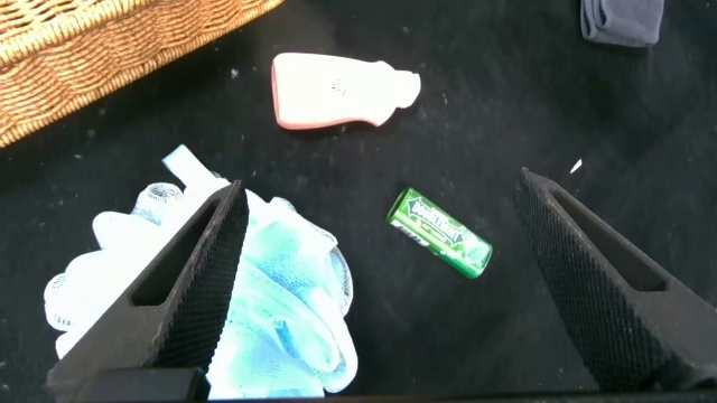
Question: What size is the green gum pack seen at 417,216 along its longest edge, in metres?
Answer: 0.083 metres

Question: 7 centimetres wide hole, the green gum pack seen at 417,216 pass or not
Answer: Yep

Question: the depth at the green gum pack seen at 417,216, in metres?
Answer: 0.264 metres

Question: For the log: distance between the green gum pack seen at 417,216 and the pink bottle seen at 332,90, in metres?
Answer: 0.109 metres

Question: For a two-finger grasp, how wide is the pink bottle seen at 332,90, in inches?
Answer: 1.8 inches

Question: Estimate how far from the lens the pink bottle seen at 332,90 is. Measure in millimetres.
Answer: 256 millimetres

